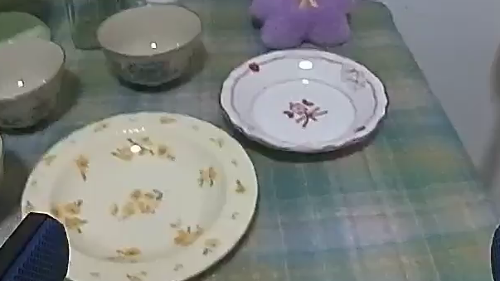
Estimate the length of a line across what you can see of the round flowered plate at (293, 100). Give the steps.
Actual size ≈ 17.4 cm
Edge pixels: (220, 101), (387, 101)
Size in the image = 387 − 220 = 167 px
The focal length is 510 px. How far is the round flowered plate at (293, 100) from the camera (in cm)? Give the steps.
Distance = focal length × actual size / size in the image = 510 × 17.4 / 167 = 53.1 cm
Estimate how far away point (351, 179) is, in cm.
47.5
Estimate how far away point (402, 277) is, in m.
0.379
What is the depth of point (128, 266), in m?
0.347
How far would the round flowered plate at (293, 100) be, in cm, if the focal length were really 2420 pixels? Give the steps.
Distance = focal length × actual size / size in the image = 2420 × 17.4 / 167 = 252.1 cm
